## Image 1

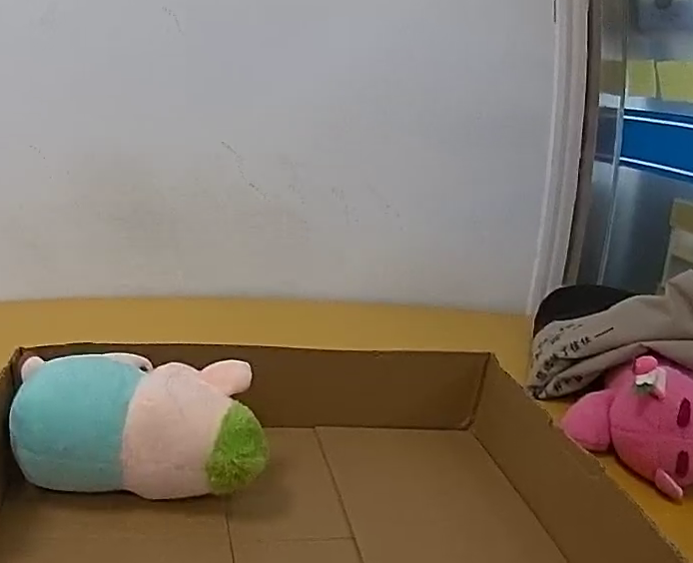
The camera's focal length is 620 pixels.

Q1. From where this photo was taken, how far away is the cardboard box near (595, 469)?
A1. About 40.4 centimetres.

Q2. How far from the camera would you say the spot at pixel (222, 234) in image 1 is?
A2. About 98.2 centimetres.

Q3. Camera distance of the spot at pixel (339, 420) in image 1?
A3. About 56.6 centimetres.

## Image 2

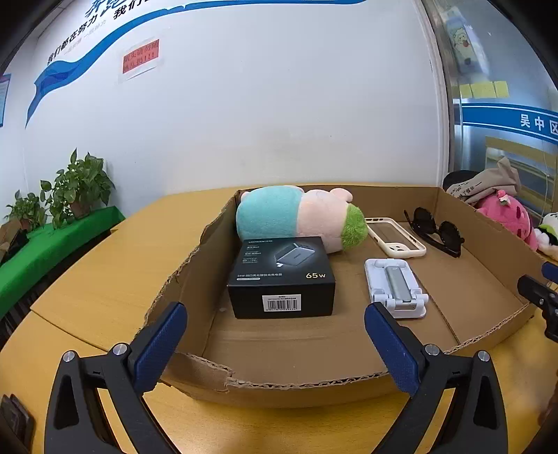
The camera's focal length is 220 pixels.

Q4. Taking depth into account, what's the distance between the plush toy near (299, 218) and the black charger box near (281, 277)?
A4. About 9.6 centimetres.

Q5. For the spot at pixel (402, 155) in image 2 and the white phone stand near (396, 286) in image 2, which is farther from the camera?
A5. The spot at pixel (402, 155) in image 2.

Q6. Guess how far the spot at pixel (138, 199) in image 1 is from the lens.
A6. About 93.0 centimetres.

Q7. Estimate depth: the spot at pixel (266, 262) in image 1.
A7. About 101.5 centimetres.

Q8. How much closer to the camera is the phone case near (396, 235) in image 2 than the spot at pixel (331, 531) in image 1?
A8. 5.6 centimetres.

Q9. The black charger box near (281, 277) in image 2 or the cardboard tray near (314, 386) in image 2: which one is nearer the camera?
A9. The cardboard tray.

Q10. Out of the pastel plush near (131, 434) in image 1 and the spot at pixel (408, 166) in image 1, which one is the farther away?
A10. The spot at pixel (408, 166) in image 1.

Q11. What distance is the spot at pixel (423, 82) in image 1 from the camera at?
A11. About 102.1 centimetres.

